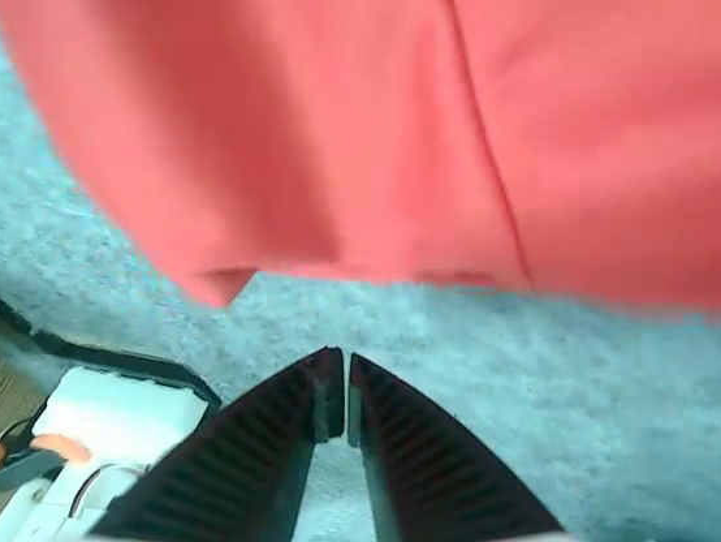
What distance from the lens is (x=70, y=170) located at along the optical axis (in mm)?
143

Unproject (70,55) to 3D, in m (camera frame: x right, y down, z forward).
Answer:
(-0.055, -0.041, 0.115)

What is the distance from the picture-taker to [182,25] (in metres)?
0.104

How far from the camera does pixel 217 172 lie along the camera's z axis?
12.3cm

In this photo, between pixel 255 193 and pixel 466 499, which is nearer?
pixel 466 499

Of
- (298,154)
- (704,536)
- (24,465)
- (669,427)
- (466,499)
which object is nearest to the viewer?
(466,499)

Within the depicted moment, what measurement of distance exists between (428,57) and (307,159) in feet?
0.113

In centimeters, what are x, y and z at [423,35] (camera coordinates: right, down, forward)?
(1.0, -3.7, 9.2)

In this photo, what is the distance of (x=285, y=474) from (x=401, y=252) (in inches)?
2.09

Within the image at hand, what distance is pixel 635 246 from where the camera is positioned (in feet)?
0.352

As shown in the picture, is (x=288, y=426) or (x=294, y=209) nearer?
(x=288, y=426)

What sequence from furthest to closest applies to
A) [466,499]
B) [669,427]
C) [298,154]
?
[669,427] > [298,154] > [466,499]

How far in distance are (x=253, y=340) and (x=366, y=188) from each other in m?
0.076

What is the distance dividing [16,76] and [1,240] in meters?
0.069

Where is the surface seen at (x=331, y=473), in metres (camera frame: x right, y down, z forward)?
(-0.011, 0.076, 0.222)

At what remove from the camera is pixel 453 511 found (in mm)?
86

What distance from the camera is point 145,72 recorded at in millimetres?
112

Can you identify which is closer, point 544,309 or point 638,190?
point 638,190

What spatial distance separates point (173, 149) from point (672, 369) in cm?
11.9

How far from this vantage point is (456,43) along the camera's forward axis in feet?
0.300

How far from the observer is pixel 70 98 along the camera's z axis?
12.3 cm

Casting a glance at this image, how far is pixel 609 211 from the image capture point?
0.343 feet

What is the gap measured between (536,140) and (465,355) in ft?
0.220
